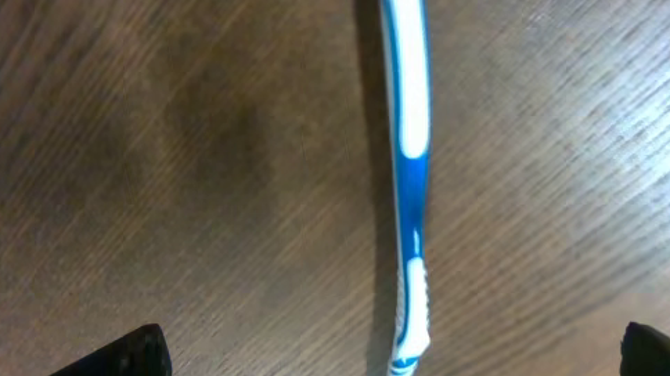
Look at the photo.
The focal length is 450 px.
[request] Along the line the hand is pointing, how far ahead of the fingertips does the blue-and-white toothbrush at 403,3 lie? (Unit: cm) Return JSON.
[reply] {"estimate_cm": 4}
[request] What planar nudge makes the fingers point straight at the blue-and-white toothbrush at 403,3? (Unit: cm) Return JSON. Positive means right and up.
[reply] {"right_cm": 0, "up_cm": 7}
